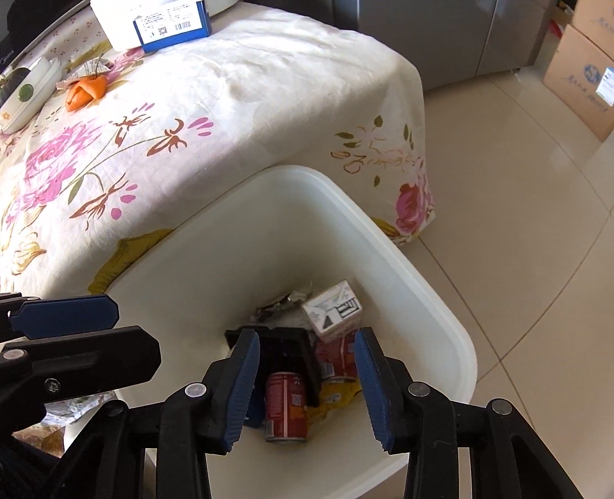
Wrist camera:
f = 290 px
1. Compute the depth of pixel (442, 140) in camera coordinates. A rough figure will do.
About 0.56 m.
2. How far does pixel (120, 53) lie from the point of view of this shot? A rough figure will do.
About 0.28 m.
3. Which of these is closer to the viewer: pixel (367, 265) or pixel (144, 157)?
Pixel (144, 157).
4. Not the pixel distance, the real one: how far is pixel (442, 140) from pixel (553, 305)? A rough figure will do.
About 0.43 m.
